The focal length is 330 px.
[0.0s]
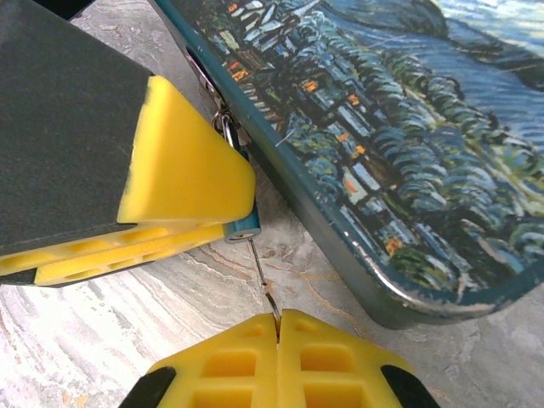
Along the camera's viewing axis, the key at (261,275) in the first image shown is 13.5 cm out.
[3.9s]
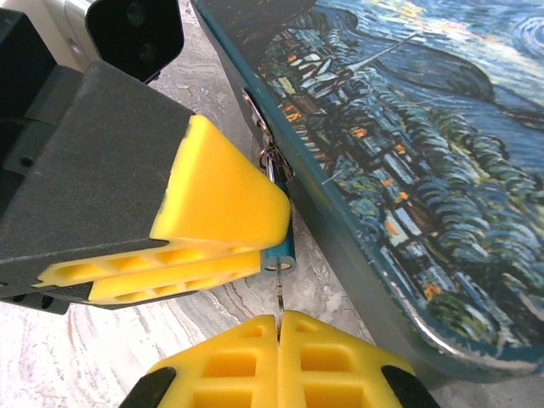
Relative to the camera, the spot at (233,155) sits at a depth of 8.8 cm.
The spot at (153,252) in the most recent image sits 8.3 cm from the camera.
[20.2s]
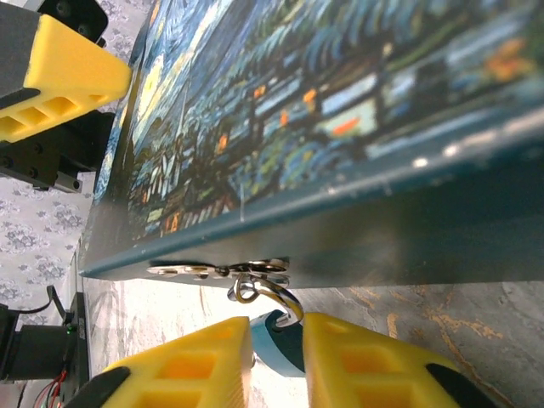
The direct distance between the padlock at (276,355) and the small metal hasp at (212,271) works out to 4.0 cm.
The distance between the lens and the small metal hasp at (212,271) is 8.6 cm.
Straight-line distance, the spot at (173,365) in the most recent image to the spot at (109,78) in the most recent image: 12.6 cm.
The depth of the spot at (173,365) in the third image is 7.1 cm.
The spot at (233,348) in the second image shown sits 7.2 cm from the camera.
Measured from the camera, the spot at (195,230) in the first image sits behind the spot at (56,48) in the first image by 4.3 cm.
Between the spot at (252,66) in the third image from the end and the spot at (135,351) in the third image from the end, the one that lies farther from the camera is the spot at (135,351) in the third image from the end.
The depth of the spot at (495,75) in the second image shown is 10.2 cm.
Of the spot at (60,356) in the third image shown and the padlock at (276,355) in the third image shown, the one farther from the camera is the spot at (60,356) in the third image shown.
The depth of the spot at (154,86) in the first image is 7.3 cm.
